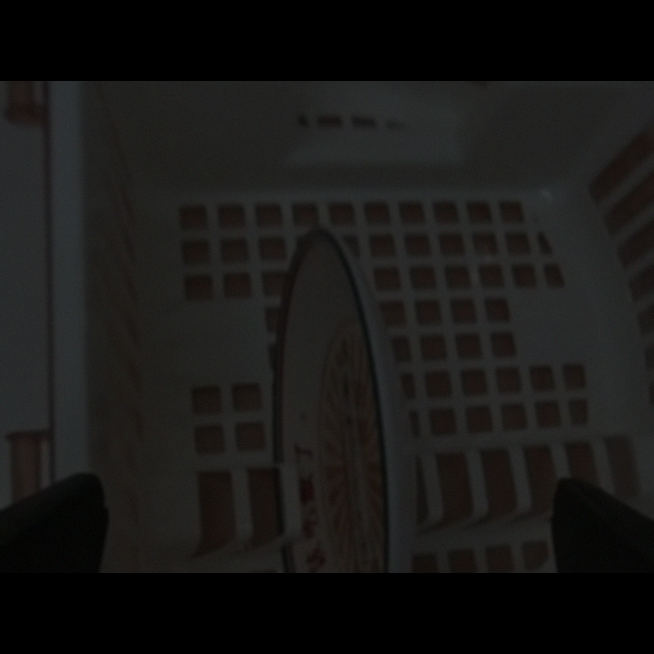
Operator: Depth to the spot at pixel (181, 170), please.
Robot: 460 millimeters
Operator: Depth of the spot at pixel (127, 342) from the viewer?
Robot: 374 millimeters
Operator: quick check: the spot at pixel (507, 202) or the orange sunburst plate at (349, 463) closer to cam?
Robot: The orange sunburst plate at (349, 463)
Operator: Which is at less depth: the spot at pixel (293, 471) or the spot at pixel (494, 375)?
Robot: The spot at pixel (293, 471)
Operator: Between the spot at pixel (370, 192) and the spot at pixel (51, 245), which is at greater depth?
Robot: The spot at pixel (370, 192)
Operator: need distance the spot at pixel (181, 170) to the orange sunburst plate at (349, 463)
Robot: 208 millimeters
